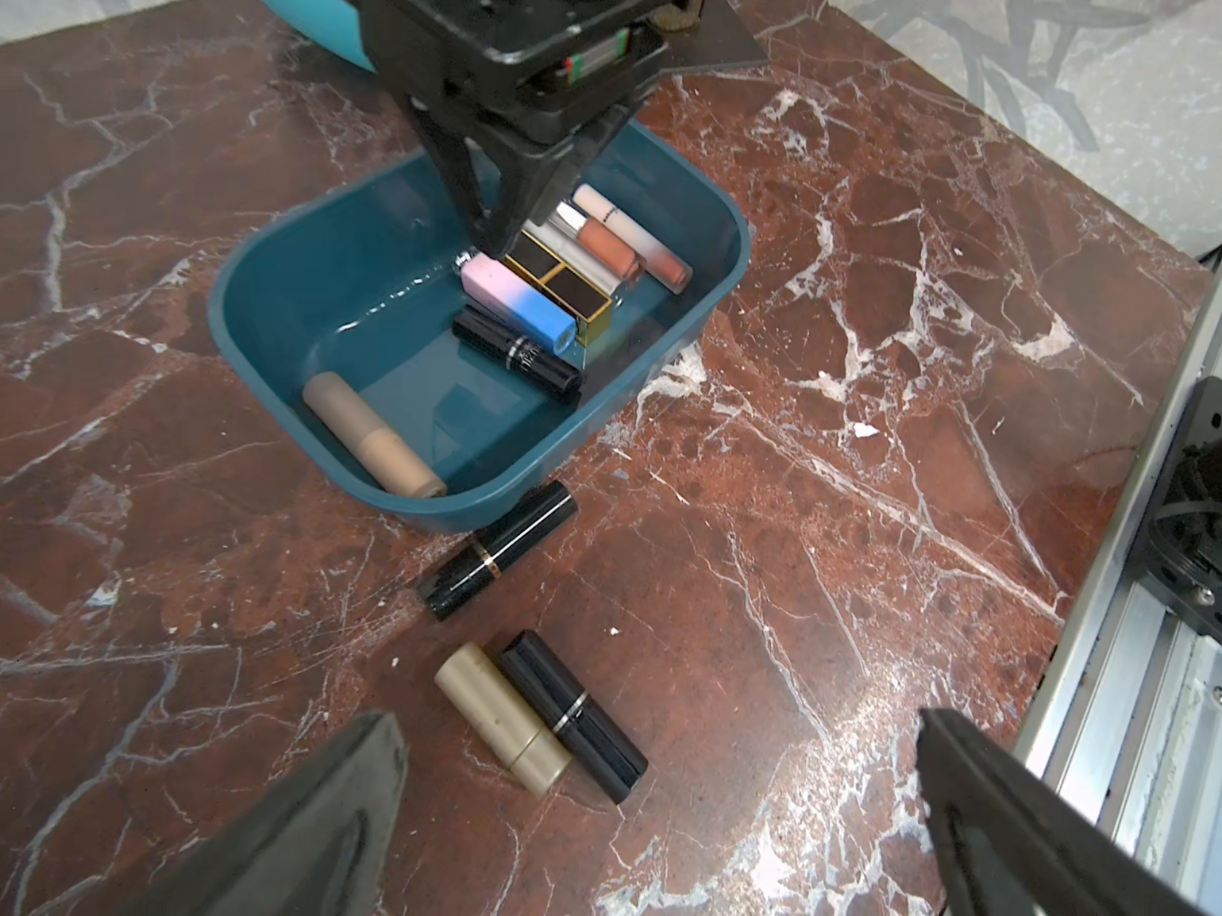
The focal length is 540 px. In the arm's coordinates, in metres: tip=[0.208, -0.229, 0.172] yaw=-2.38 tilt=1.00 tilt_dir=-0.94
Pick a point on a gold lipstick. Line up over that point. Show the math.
Gold lipstick: at (504, 727)
Spot straight below the gripper: (587, 750)
Error right in the image ≈ -0.035 m
Error up in the image ≈ 0.007 m
Image right, in the arm's axes = (cos(yaw), sin(yaw)) = (cos(-2.38), sin(-2.38)) = (-0.724, -0.690)
Image up, in the arm's axes = (-sin(yaw), cos(yaw)) = (0.690, -0.724)
Move = error right · image right + error up · image up = -0.035 · (-0.724, -0.690) + 0.007 · (0.690, -0.724) = (0.030, 0.019) m
New position = tip + move = (0.208, -0.229) + (0.030, 0.019) = (0.238, -0.210) m
Length of the move = √(0.030² + 0.019²) = 0.036 m
Lined up to begin with (within 0.02 m)? 0.036 ≥ 0.02, so no
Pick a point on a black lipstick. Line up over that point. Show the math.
Black lipstick: at (572, 715)
Spot straight below the gripper: (587, 750)
Error right in the image ≈ -0.007 m
Error up in the image ≈ 0.011 m
Image right, in the arm's axes = (cos(yaw), sin(yaw)) = (cos(-2.38), sin(-2.38)) = (-0.724, -0.690)
Image up, in the arm's axes = (-sin(yaw), cos(yaw)) = (0.690, -0.724)
Move = error right · image right + error up · image up = -0.007 · (-0.724, -0.690) + 0.011 · (0.690, -0.724) = (0.013, -0.003) m
New position = tip + move = (0.208, -0.229) + (0.013, -0.003) = (0.221, -0.232) m
Length of the move = √(0.013² + (-0.003)²) = 0.013 m
Lined up to begin with (within 0.02 m)? 0.013 < 0.02, so yes
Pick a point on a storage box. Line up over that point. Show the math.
Storage box: at (357, 325)
Spot straight below the gripper: (587, 750)
Error right in the image ≈ -0.139 m
Error up in the image ≈ 0.196 m
Image right, in the arm's axes = (cos(yaw), sin(yaw)) = (cos(-2.38), sin(-2.38)) = (-0.724, -0.690)
Image up, in the arm's axes = (-sin(yaw), cos(yaw)) = (0.690, -0.724)
Move = error right · image right + error up · image up = -0.139 · (-0.724, -0.690) + 0.196 · (0.690, -0.724) = (0.236, -0.046) m
New position = tip + move = (0.208, -0.229) + (0.236, -0.046) = (0.444, -0.275) m
Length of the move = √(0.236² + (-0.046)²) = 0.240 m
Lined up to begin with (within 0.02 m)? 0.240 ≥ 0.02, so no
